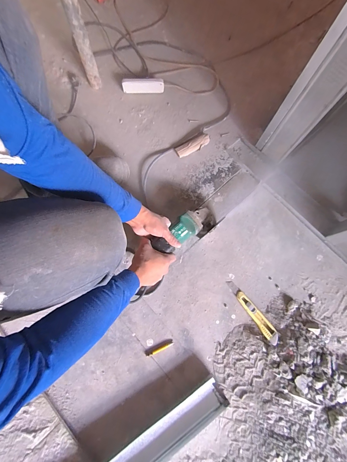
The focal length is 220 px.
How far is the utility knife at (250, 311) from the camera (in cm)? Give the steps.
Edges: (230, 280), (277, 343)
Physical span across the line of sight ~ 21.8 cm
Span in pixels = sqrt((277 - 230)**2 + (343 - 280)**2) = 79 px
Distance = focal length * physical span / span in pixels = 220 * 21.8 / 79 = 60.7 cm
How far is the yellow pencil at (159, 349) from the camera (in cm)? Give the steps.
Edges: (145, 355), (173, 341)
Physical span across the line of sight ~ 8.2 cm
Span in pixels = sqrt((173 - 145)**2 + (355 - 341)**2) = 31 px
Distance = focal length * physical span / span in pixels = 220 * 8.2 / 31 = 58.2 cm
